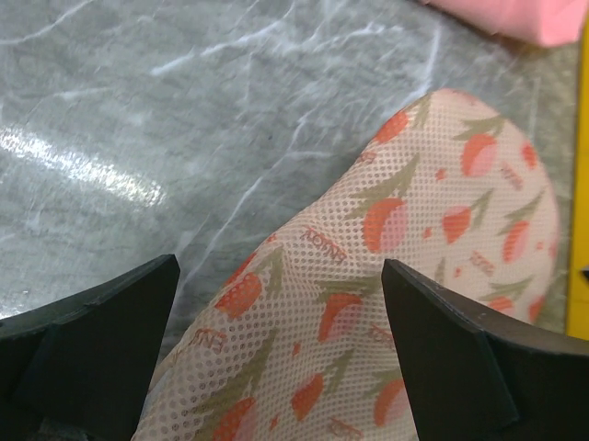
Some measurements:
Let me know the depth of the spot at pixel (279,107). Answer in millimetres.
about 211 mm
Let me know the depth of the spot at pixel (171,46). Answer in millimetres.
about 190 mm
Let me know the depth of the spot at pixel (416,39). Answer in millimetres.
about 250 mm
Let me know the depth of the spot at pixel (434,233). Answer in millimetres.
about 190 mm
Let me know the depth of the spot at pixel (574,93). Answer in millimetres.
about 312 mm
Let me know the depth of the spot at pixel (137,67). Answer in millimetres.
about 183 mm
